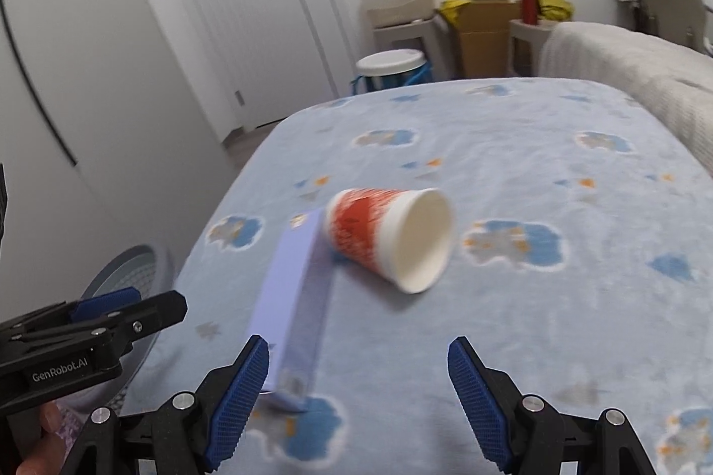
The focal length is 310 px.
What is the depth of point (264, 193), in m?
0.375
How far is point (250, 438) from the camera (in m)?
0.177
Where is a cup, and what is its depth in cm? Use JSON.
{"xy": [399, 234], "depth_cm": 18.1}
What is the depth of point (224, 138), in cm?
176.6
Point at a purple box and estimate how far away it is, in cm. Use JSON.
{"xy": [289, 311], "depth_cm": 18.6}
